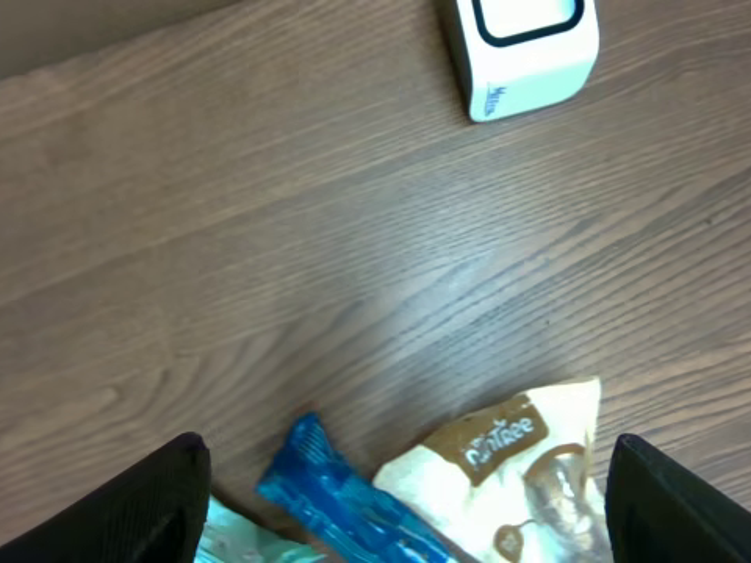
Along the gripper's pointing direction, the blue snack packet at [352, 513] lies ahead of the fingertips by 5.9 inches.
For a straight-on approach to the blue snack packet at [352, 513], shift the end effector 1.2 inches to the left and 7.7 inches down.
